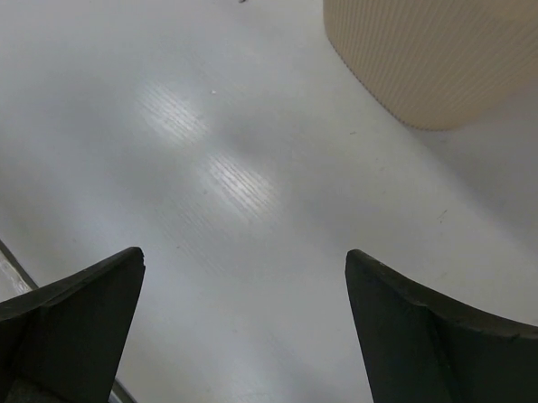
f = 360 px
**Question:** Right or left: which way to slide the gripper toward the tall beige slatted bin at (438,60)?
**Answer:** Right

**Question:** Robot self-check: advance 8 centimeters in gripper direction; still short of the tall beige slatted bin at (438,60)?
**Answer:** Yes

